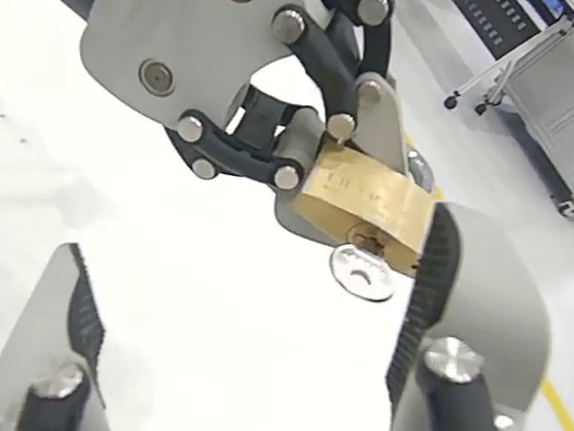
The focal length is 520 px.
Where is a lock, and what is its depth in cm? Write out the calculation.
Pixel: (364, 201)
Edges: (350, 241), (384, 166)
Size in pixels = √((384 - 350)² + (241 - 166)²) = 82 px
Physical size ≈ 2.7 cm
Distance = focal length × physical size / size in pixels = 520 × 2.7 / 82 = 17.1 cm
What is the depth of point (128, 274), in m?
0.35
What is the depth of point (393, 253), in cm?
16.5
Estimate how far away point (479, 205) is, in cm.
239.2
